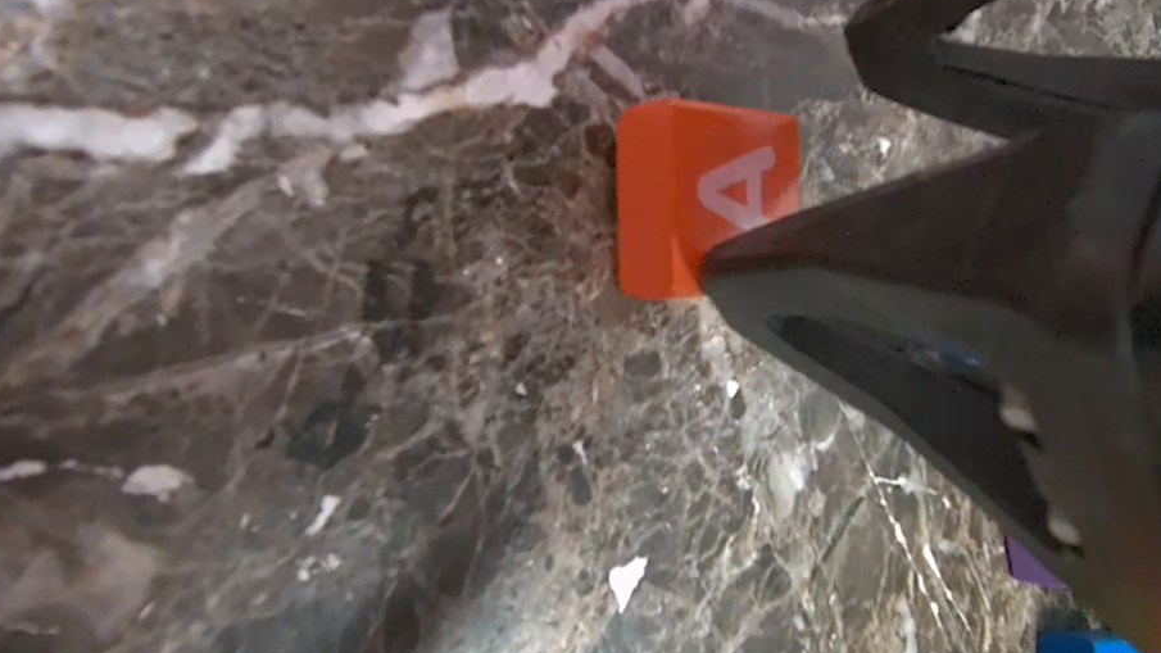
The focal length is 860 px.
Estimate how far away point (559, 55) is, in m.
0.143
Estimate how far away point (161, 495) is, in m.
0.101
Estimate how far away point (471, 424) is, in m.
0.127
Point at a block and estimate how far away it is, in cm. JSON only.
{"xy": [704, 162], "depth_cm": 13.9}
